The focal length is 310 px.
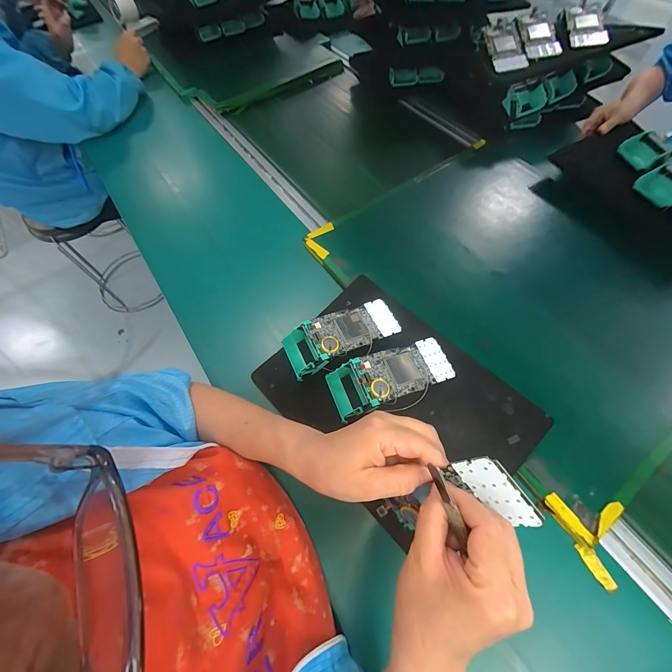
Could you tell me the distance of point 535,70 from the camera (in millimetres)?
645

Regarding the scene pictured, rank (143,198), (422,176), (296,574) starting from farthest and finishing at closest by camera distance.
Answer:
(143,198) → (422,176) → (296,574)

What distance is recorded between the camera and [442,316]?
0.49m

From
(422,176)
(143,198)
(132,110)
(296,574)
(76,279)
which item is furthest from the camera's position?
(76,279)

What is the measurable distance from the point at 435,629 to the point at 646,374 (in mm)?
551

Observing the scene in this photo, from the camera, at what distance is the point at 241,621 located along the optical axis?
8.74 inches

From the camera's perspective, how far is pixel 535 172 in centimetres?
70.4

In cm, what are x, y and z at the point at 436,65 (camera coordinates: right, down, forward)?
(27.3, -73.6, 83.0)

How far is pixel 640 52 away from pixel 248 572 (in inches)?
72.84

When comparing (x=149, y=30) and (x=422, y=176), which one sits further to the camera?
(x=149, y=30)

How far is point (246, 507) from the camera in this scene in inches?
11.35

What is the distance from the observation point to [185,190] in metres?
1.02

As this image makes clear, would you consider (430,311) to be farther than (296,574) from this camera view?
Yes

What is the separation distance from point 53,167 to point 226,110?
20.23 inches

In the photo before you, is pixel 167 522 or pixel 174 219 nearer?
pixel 167 522

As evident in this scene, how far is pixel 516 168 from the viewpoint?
27.14 inches

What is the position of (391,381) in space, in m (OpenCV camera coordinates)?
(0.073, 0.060, 0.404)

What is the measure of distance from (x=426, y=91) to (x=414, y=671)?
44.84 inches

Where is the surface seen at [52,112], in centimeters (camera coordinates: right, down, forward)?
(-67.6, -53.4, 72.9)

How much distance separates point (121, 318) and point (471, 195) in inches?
59.93

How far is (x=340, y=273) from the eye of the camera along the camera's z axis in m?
0.54

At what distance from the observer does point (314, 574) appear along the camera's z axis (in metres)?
0.30

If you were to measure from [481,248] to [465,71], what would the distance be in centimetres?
57.1
